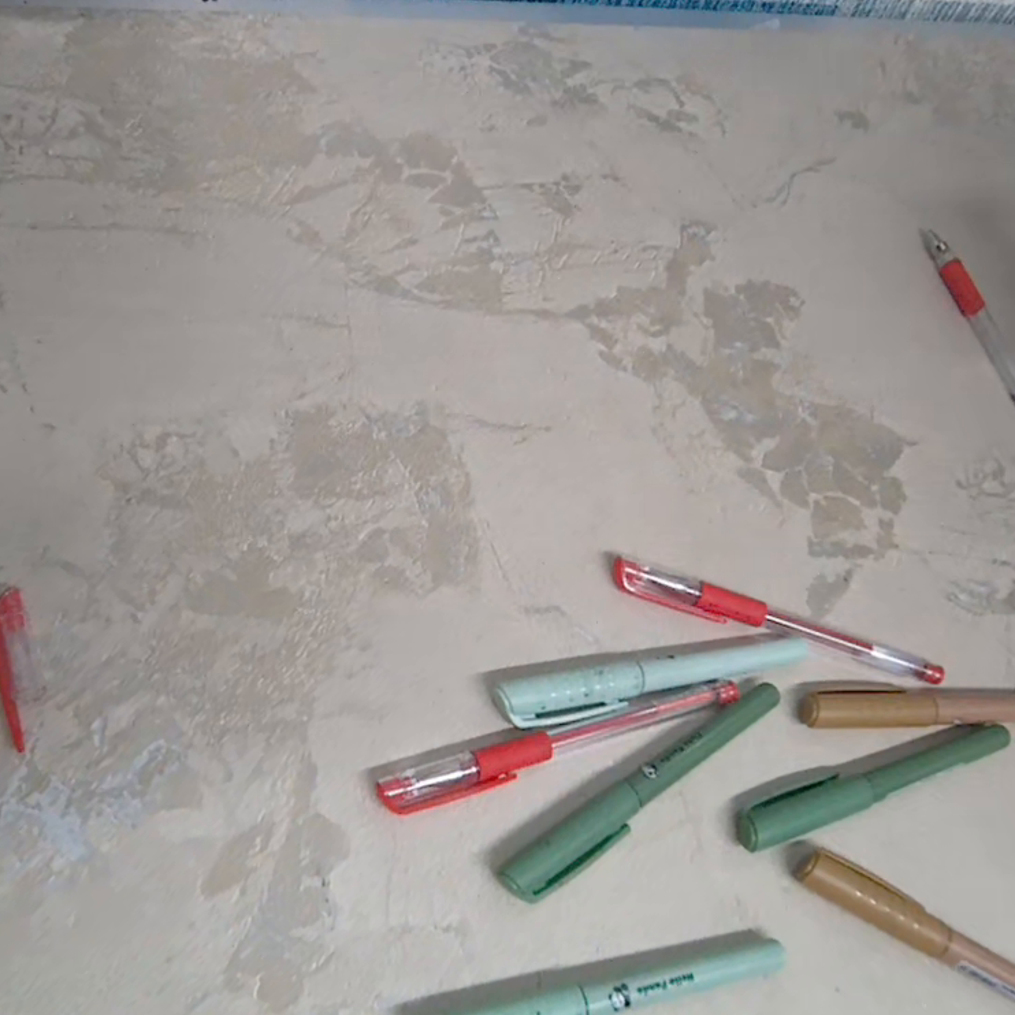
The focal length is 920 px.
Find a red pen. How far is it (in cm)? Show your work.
Pixel: (677, 590)
Edge pixels: (614, 571), (943, 677)
Size in pixels = √((943 - 614)² + (677 - 571)²) = 346 px
Physical size ≈ 15.2 cm
Distance = focal length · physical size / size in pixels = 920 · 15.2 / 346 = 40.4 cm
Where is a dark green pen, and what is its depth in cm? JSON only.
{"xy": [576, 840], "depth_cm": 31.8}
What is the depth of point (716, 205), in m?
0.483
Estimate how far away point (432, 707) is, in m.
0.337
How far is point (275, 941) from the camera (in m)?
0.293
